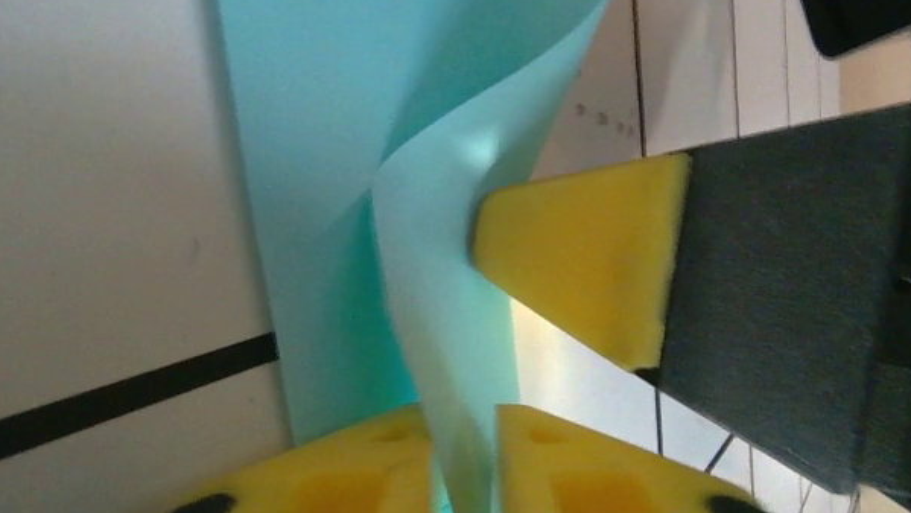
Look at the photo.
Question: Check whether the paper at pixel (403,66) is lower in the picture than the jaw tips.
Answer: no

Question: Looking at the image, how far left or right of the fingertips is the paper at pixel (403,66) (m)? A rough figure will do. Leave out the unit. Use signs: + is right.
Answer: -0.01

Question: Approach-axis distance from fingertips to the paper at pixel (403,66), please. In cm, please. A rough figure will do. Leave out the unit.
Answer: 3

